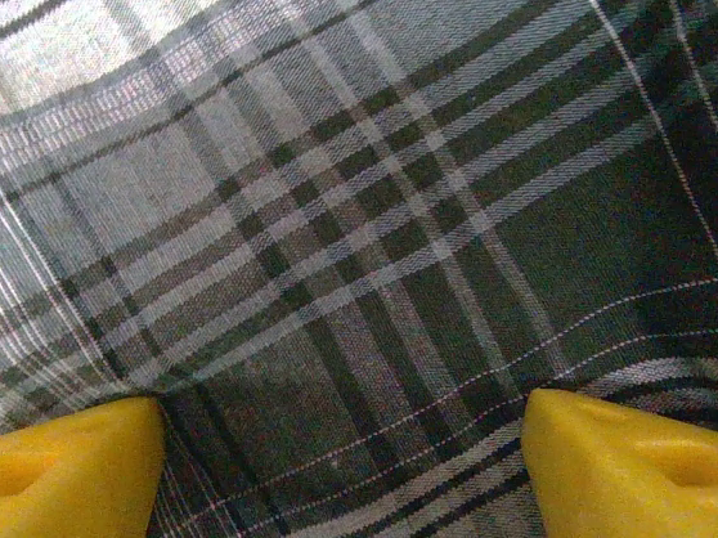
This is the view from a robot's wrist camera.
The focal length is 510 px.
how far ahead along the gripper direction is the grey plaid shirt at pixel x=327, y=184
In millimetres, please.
around 20 millimetres
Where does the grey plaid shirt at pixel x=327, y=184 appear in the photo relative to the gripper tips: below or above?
above
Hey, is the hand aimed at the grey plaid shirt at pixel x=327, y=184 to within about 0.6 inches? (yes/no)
no
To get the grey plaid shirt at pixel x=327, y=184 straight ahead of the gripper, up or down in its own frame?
up
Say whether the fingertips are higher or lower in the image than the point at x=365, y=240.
lower
